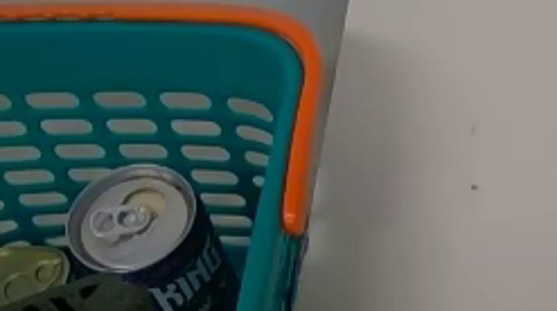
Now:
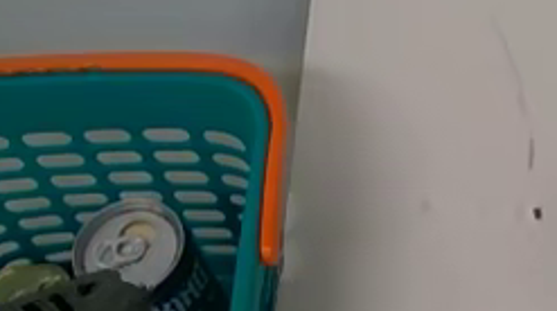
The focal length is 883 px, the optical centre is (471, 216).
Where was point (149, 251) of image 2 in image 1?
[155, 222]
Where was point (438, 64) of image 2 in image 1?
[494, 37]
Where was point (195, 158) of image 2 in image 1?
[215, 131]
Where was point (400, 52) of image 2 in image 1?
[451, 23]
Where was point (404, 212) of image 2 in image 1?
[449, 195]
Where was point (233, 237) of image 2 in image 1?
[251, 223]
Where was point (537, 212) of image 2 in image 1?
out of view
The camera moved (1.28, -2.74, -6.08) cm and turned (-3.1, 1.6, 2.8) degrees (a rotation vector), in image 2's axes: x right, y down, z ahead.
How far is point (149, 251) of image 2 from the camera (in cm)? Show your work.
Match in image 1: (155, 222)
Lens distortion: small
With the camera's turn undone = (155, 222) rotated by (3.1, -1.6, -2.8) degrees = (126, 190)
Parallax in y = 190 - 251 = -61 px
Pixels from centre = 190 - 216 = -26 px
Depth = (focal length × move down - pixels from centre × move ahead) / parallax = (883 × (-2.74) - (-26) × (-6.08)) / (-61) = (-2419.42 - 158.08) / (-61) = -2577.5 / (-61) = 42.3 cm
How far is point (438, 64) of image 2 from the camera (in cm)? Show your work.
Match in image 1: (494, 37)
Lens distortion: small
With the camera's turn undone = (494, 37) rotated by (3.1, -1.6, -2.8) degrees = (459, -14)
Parallax in y = -14 - 64 = -78 px
Pixels from centre = -14 - 216 = -230 px
Depth = (focal length × move down - pixels from centre × move ahead) / parallax = (883 × (-2.74) - (-230) × (-6.08)) / (-78) = (-2419.42 - 1398.4) / (-78) = -3817.82 / (-78) = 48.9 cm
